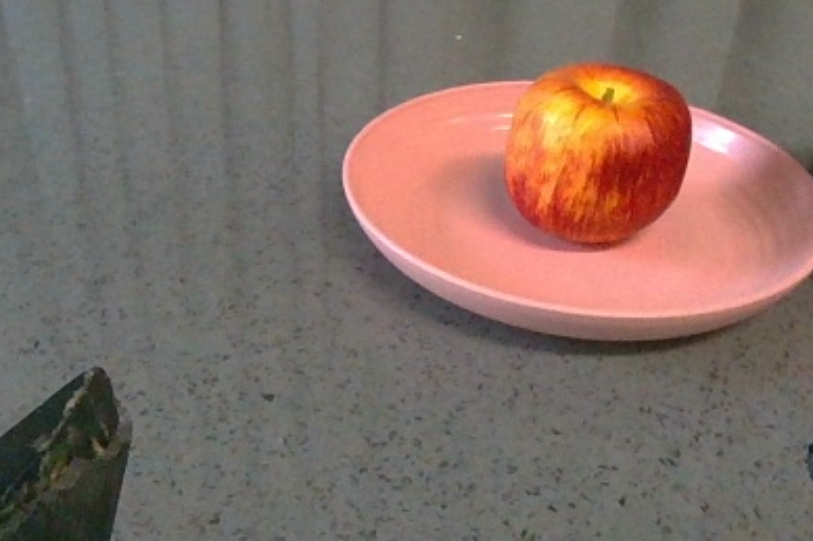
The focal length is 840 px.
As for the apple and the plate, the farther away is the plate.
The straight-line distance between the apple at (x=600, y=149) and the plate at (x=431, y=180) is 9 cm.
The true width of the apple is 7 cm.
